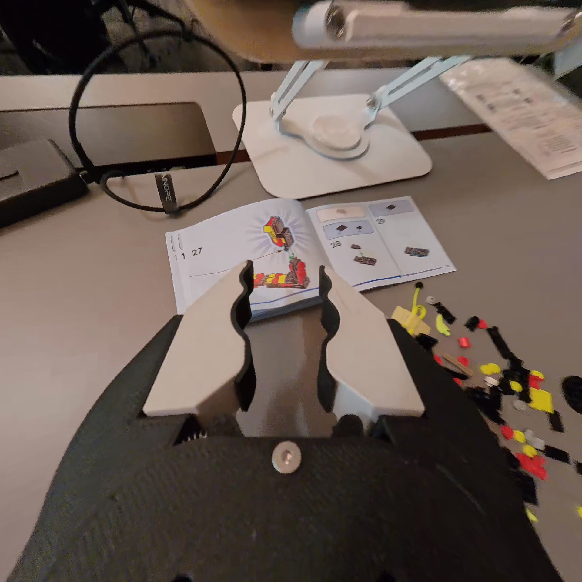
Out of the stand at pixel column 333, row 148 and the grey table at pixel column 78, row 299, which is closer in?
the grey table
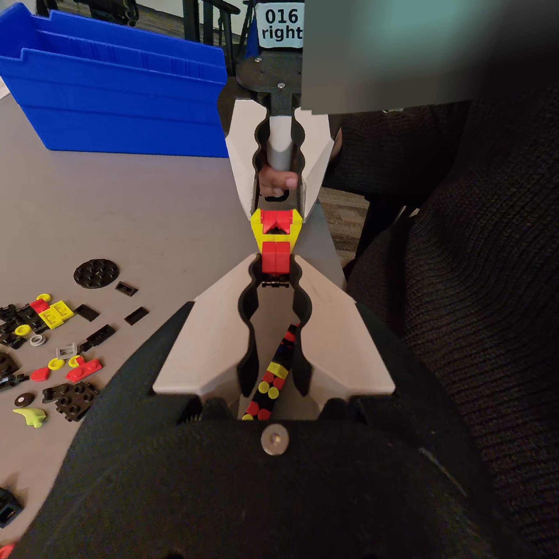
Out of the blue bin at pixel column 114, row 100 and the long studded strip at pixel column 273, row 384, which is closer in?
the long studded strip
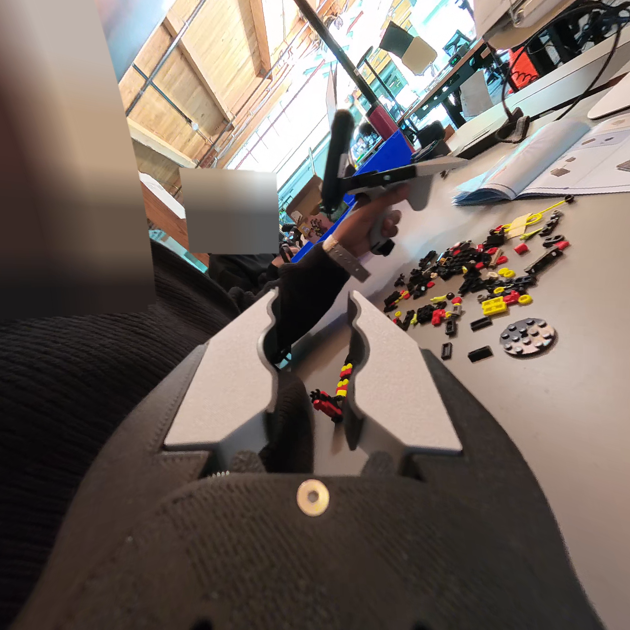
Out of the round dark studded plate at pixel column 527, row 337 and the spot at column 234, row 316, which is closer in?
the round dark studded plate at pixel column 527, row 337
